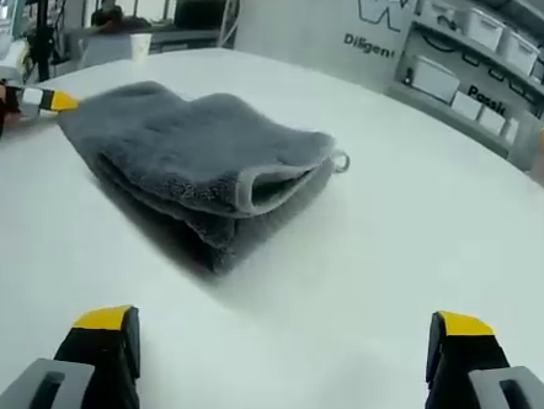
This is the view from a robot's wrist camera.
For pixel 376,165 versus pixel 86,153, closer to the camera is pixel 86,153.
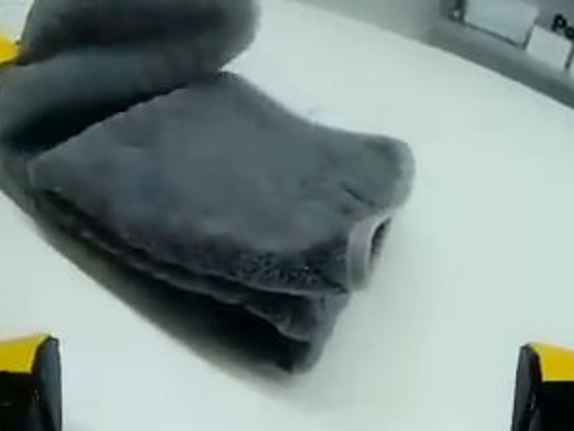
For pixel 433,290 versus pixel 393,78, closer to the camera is pixel 433,290.
